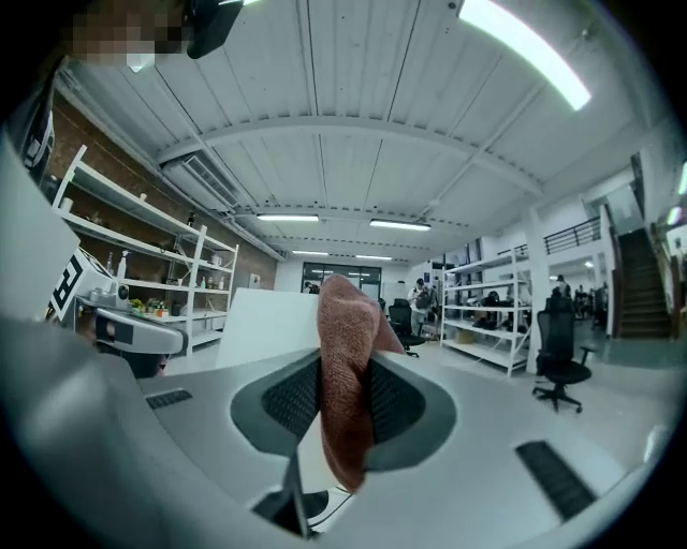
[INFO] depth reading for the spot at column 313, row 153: 1.86 m
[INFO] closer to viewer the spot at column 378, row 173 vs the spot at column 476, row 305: The spot at column 378, row 173
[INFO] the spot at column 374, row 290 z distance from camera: 5.04 m
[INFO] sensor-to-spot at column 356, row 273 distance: 5.13 m
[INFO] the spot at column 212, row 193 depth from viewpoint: 2.14 m
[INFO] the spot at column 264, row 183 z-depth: 2.46 m
